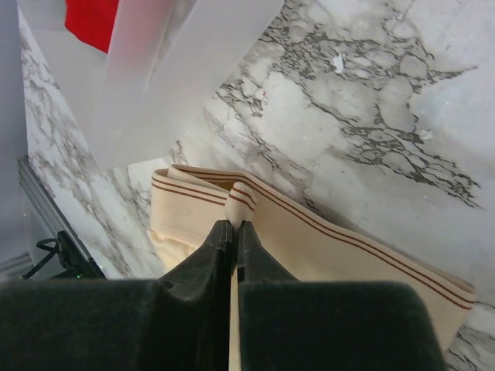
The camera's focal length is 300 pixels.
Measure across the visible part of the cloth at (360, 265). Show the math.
Actual span ≈ 17.7 cm
Endpoints: (151, 204), (475, 299)
Span in pixels = sqrt((475 - 151)^2 + (299 - 204)^2) = 338 px
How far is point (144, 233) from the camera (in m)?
0.33
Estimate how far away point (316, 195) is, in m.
0.18
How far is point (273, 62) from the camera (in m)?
0.18
